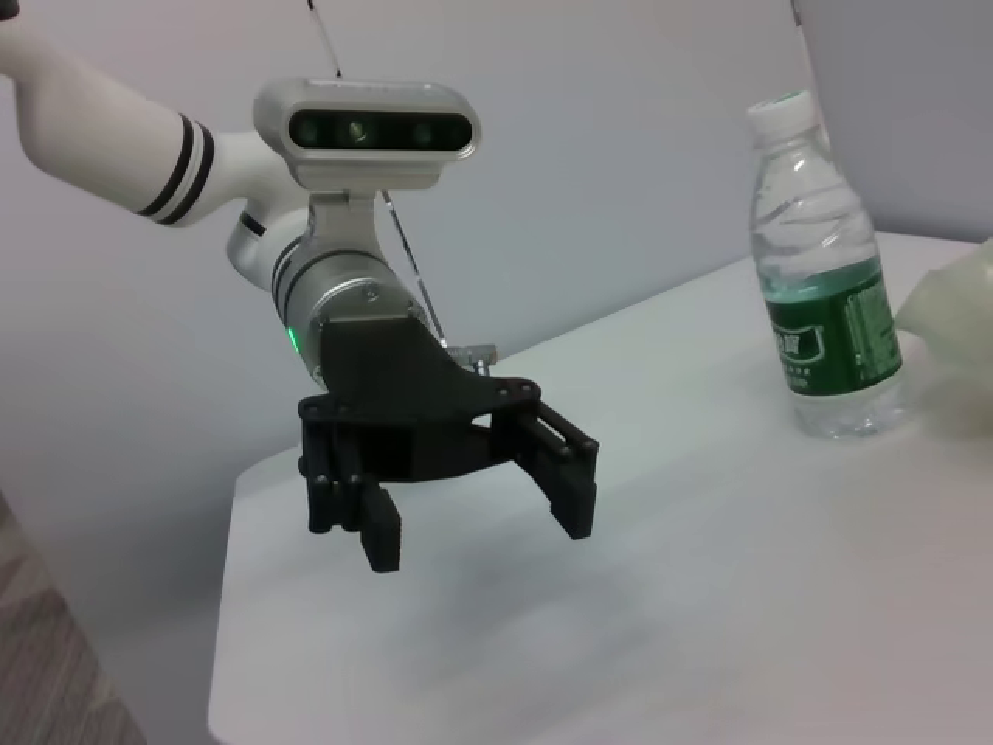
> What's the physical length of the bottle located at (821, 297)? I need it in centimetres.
17.7 centimetres.
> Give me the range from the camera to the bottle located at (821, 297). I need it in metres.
0.466 metres.
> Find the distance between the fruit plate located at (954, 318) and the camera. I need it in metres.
0.495 metres.
